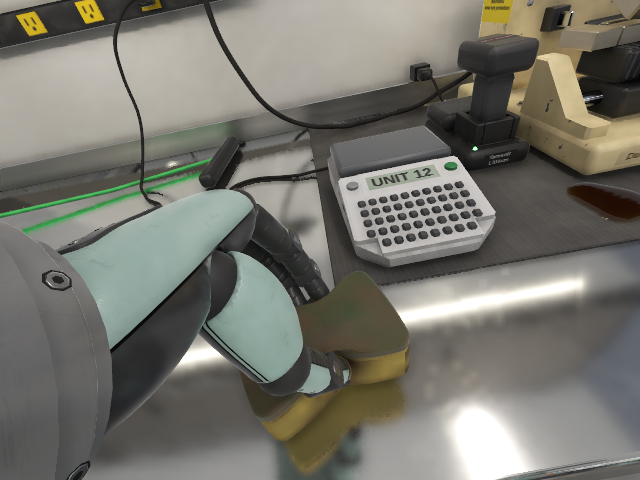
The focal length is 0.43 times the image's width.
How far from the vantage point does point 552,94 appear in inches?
13.20

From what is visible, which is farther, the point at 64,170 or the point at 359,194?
the point at 64,170

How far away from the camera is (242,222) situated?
0.111m

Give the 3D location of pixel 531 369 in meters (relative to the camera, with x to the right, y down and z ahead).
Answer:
(0.136, 0.083, 0.187)

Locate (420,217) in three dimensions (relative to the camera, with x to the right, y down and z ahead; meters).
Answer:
(0.095, -0.021, 0.273)

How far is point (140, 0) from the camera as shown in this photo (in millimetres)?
408

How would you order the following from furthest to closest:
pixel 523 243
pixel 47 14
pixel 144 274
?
pixel 47 14
pixel 523 243
pixel 144 274

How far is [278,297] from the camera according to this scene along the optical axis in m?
0.096

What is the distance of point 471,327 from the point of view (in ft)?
0.706

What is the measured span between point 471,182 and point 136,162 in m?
0.635

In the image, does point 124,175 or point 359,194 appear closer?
point 359,194

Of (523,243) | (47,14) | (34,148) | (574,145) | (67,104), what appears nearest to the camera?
(523,243)

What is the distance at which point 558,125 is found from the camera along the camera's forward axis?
336 mm

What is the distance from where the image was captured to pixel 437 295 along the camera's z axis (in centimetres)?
24.1

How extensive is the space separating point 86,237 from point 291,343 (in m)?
0.067

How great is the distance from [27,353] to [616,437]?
0.246 metres

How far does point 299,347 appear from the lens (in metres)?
0.106

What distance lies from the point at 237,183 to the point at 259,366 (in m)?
0.395

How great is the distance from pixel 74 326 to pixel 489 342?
9.13 inches

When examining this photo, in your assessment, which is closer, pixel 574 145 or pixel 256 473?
pixel 256 473

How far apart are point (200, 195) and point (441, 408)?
183mm

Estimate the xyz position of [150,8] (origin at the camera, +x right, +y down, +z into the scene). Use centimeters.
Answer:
(-26.0, -35.5, 44.6)

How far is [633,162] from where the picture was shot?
30.8 centimetres
